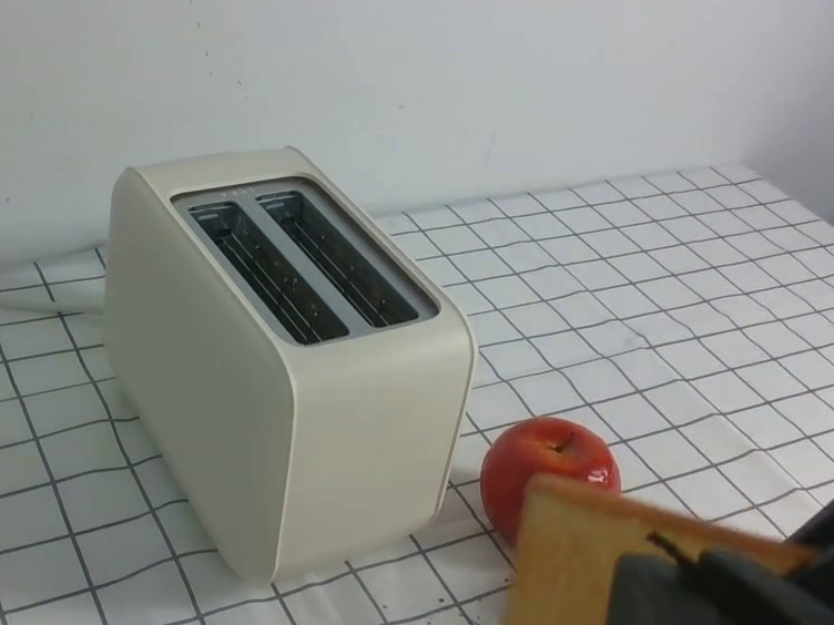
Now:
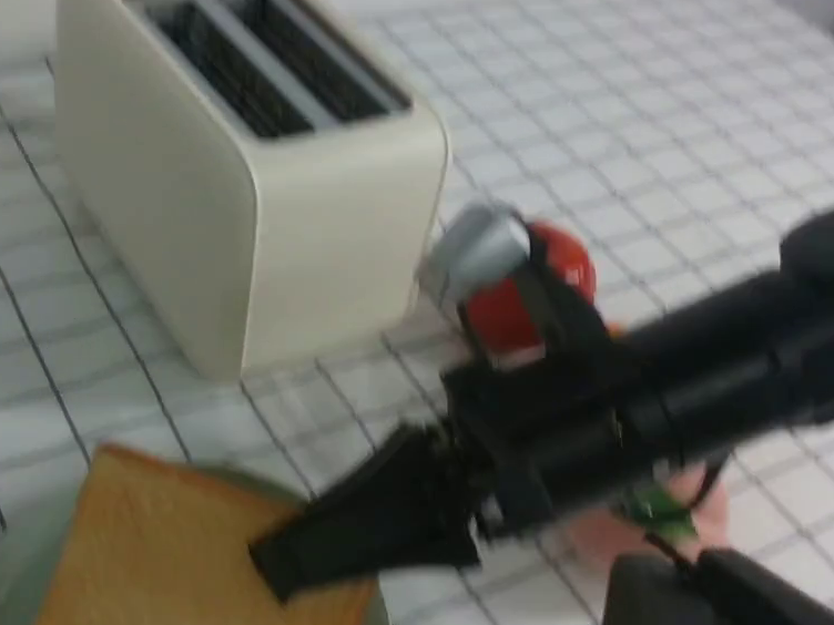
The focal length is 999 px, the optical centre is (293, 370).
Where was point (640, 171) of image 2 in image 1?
[660, 365]
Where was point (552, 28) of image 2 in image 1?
[572, 222]
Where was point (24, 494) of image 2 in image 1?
out of view
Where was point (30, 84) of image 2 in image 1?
[80, 272]
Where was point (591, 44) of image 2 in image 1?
[609, 238]
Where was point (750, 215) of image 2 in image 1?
[769, 412]
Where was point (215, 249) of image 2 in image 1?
[254, 458]
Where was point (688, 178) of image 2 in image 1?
[706, 374]
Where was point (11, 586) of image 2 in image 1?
out of view
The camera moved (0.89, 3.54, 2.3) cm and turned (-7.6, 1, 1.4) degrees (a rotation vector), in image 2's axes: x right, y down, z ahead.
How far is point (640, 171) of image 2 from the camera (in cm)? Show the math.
Same point in image 1: (660, 365)
Lens distortion: small
With the camera's turn undone = (660, 365) rotated by (7.6, -1, -1.4) degrees = (642, 223)
Parallax in y = 223 - 171 = 52 px
Pixels from centre = 223 - 370 = -147 px
Depth = (focal length × move down - pixels from centre × move ahead) / parallax = (999 × 3.54 - (-147) × 2.3) / 52 = (3536.46 - (-338.1)) / 52 = 3874.56 / 52 = 74.5 cm
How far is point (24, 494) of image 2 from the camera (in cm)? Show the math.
Same point in image 1: out of view, so can't triangulate
Depth ≈ 47.9 cm
